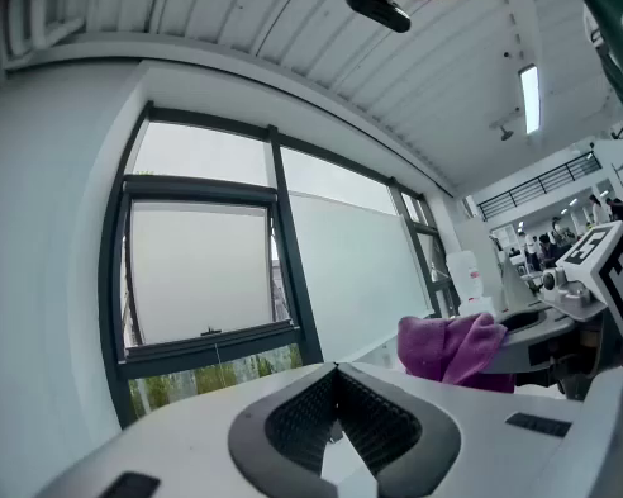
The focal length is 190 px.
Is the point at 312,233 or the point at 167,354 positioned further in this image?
the point at 312,233

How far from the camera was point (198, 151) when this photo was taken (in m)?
1.113

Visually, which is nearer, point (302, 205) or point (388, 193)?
point (302, 205)

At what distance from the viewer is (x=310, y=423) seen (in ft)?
0.224

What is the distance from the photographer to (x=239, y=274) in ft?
3.521

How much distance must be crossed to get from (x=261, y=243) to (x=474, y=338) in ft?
3.838

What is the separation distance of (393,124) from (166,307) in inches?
100.27

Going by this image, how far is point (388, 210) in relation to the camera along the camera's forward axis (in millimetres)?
2218

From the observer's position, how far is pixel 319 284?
121.8cm

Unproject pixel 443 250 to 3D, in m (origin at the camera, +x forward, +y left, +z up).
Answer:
(2.566, -2.034, 0.021)

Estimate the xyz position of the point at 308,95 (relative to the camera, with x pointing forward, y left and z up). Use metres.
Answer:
(1.315, 0.050, 1.198)

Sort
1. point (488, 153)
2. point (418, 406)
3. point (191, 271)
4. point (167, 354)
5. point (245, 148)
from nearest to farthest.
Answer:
point (418, 406)
point (167, 354)
point (191, 271)
point (245, 148)
point (488, 153)

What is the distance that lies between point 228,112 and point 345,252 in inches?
54.32

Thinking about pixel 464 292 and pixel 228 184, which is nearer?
pixel 228 184

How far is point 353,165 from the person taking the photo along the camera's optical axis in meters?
2.000

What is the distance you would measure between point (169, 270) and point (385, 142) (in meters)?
2.233

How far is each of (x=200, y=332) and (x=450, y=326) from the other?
108.1 centimetres

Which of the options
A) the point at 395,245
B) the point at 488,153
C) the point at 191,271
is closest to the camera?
the point at 191,271

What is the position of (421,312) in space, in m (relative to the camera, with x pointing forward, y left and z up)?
(1.771, -1.165, -0.664)

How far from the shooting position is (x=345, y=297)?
1.300 meters

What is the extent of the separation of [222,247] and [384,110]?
6.483 ft

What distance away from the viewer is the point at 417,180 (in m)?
2.536

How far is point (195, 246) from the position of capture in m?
0.976
